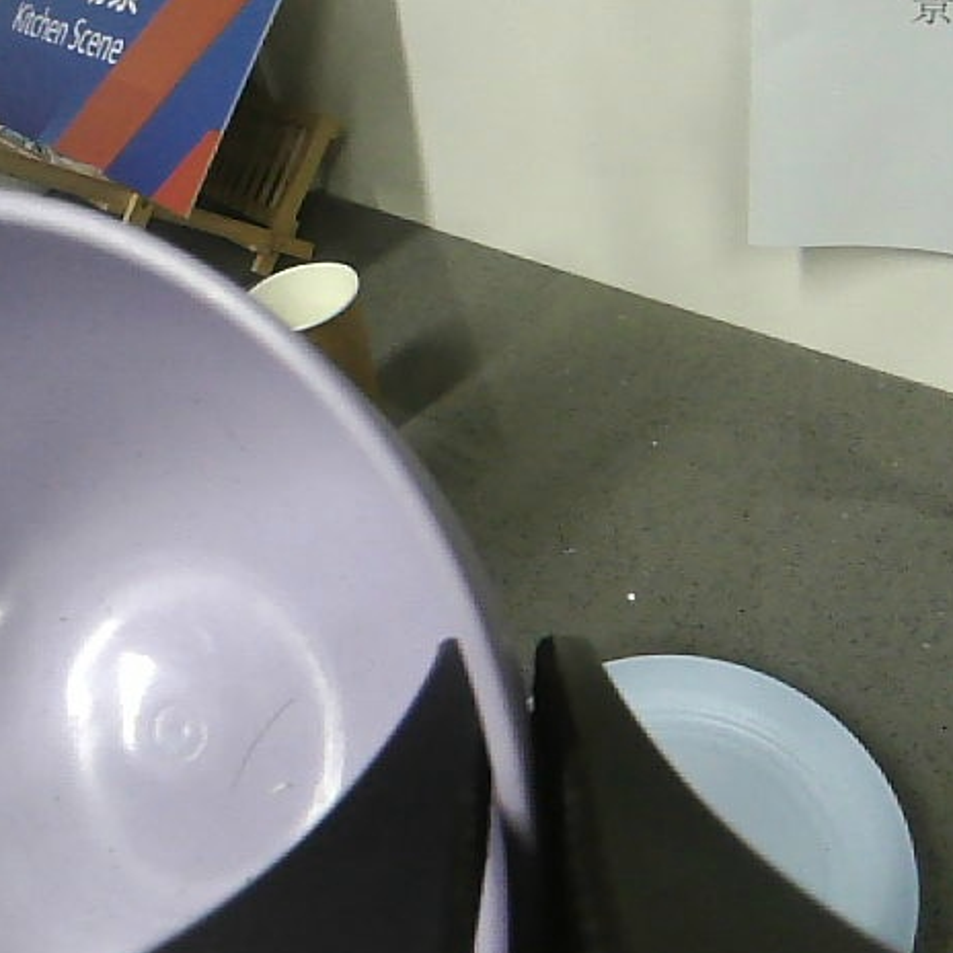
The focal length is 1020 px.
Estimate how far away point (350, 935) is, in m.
0.062
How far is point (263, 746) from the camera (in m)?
0.160
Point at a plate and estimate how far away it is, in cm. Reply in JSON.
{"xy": [763, 752], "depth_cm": 52.1}
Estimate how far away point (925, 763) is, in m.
0.515
